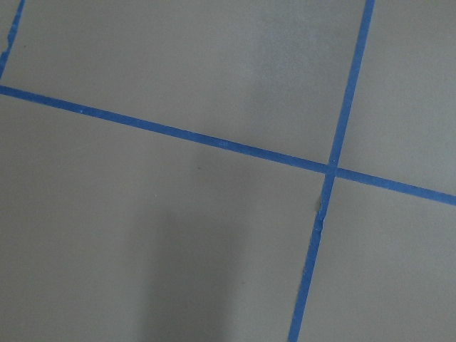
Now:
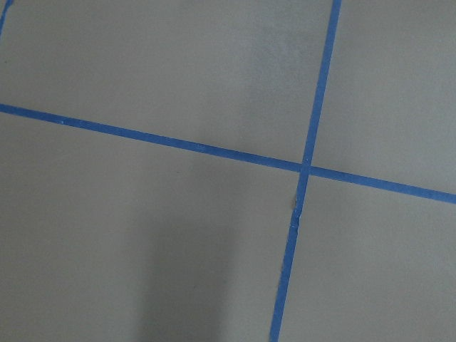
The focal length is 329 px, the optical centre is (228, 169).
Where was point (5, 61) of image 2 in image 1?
[24, 46]
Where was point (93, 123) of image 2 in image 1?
[113, 114]
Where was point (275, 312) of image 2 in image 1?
[294, 316]
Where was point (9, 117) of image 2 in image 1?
[27, 104]
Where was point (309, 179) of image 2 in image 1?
[335, 181]
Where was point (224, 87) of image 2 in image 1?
[250, 81]
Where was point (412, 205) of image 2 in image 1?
[441, 212]
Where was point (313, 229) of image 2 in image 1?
[337, 232]
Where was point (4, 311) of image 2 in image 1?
[18, 302]
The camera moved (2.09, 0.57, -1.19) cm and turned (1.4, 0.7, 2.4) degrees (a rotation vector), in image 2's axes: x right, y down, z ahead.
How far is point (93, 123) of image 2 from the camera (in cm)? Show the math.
In image 1: (113, 114)
Lens distortion: small
Without the rotation = (113, 114) rotated by (-1.4, -0.7, -2.4) degrees = (107, 127)
Shift in x = 107 - 93 = 14 px
Pixels from centre = 107 - 228 = -121 px
Depth = (focal length · move right - pixels from centre · move ahead) / shift = (329 · 2.09 - (-121) · (-1.19)) / 14 = (687.61 - 143.99) / 14 = 543.62 / 14 = 38.8 cm
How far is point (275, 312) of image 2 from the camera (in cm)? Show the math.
In image 1: (294, 316)
Lens distortion: small
Without the rotation = (294, 316) rotated by (-1.4, -0.7, -2.4) degrees = (297, 323)
Shift in x = 297 - 275 = 22 px
Pixels from centre = 297 - 228 = 69 px
Depth = (focal length · move right - pixels from centre · move ahead) / shift = (329 · 2.09 - 69 · (-1.19)) / 22 = (687.61 - (-82.11)) / 22 = 769.72 / 22 = 35.0 cm
